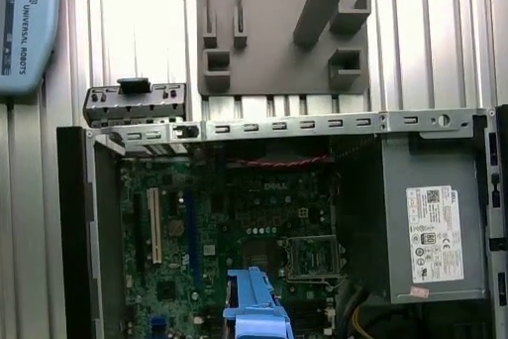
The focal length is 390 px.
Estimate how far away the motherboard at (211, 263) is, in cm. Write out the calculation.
True size ≈ 25.0 cm
Endpoints: (124, 266), (343, 260)
Apparent size = sqrt((343 - 124)^2 + (266 - 260)^2) = 219 px
Distance = focal length * true size / apparent size = 390 * 25.0 / 219 = 44.5 cm
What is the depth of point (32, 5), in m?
0.44
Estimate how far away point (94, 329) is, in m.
0.30
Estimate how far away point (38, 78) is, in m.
0.45
